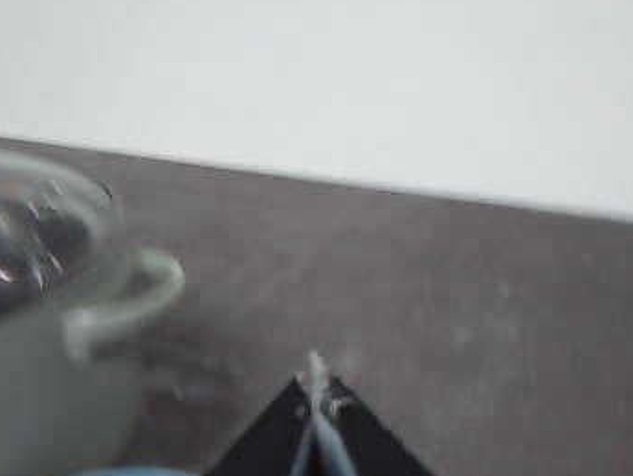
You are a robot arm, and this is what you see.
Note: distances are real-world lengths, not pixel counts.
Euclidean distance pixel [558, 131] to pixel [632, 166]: 0.074 m
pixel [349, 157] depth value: 0.862 m
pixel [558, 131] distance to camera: 0.780 m
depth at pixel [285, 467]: 0.098 m
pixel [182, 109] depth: 0.904 m
